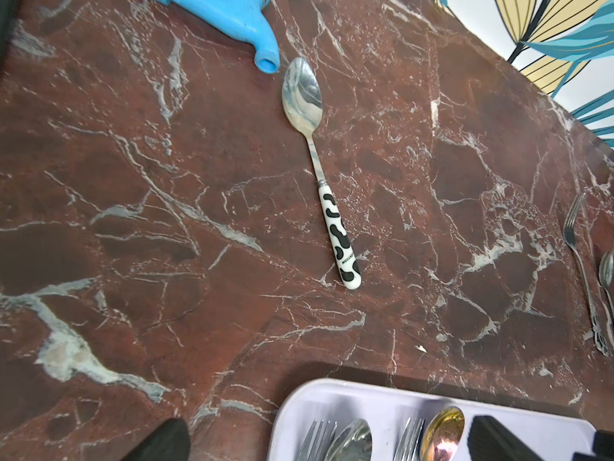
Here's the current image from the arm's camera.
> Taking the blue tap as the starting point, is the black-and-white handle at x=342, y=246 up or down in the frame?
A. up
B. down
B. down
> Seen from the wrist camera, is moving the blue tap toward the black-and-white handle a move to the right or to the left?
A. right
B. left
A. right
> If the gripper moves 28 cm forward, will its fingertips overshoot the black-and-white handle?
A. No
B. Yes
B. Yes
